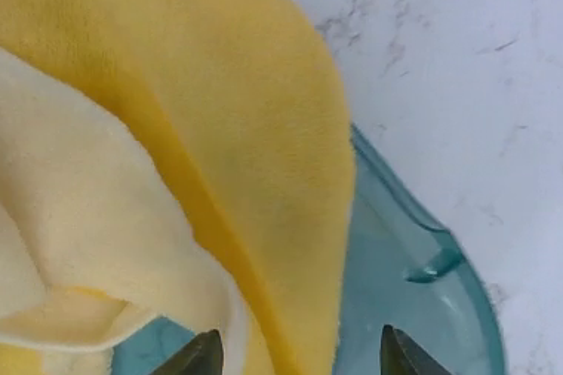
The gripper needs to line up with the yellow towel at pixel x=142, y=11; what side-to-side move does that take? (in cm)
From here, 3.7 centimetres to the left.
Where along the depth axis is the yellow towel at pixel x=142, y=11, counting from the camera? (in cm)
13.7 centimetres from the camera.
